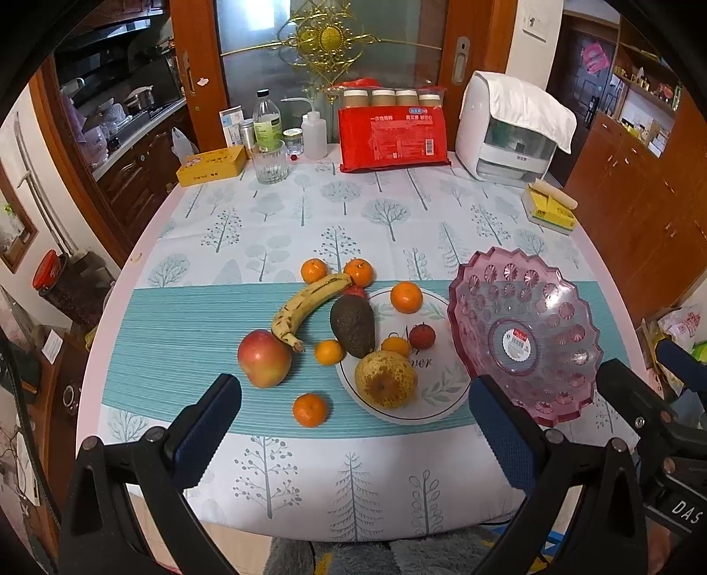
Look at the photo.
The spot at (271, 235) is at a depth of 47.6cm.
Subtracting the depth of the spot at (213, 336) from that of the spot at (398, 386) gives -8.3cm.
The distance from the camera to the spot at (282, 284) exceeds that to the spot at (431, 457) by 13.6cm.
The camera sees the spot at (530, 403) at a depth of 27.8cm.
